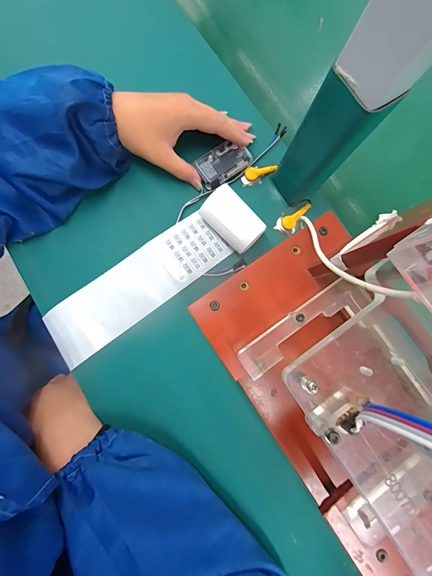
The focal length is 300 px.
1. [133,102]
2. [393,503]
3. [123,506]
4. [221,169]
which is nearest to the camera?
[393,503]

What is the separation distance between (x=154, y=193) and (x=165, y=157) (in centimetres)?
5.0

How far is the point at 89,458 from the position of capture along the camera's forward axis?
0.907 feet

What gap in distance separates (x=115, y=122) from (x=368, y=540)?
0.399 meters

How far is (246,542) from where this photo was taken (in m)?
0.285

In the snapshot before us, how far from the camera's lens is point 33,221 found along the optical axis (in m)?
0.319

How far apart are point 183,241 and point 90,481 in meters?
0.231

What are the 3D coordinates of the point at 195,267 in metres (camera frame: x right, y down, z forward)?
(-0.024, -0.027, 0.341)

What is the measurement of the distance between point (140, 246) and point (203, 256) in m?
0.072

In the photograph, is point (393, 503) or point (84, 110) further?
point (84, 110)

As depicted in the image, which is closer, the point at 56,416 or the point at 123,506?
the point at 123,506

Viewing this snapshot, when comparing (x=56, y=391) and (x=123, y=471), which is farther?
(x=56, y=391)

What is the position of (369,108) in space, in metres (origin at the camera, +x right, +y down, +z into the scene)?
(0.102, -0.121, 0.189)

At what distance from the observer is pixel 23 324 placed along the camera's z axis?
49.0 centimetres

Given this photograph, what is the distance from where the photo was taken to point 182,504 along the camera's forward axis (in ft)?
0.895

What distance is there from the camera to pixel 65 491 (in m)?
0.261

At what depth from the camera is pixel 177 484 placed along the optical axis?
28.1 centimetres

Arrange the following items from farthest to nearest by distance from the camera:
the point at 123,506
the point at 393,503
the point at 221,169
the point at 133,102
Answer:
the point at 221,169 > the point at 133,102 > the point at 123,506 > the point at 393,503

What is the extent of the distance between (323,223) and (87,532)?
30.2cm

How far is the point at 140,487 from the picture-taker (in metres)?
0.269

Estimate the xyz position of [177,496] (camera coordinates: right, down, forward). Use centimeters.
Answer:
(-3.3, 16.9, 27.4)

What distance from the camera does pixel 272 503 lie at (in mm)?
337

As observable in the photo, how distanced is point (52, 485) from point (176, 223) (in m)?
0.256
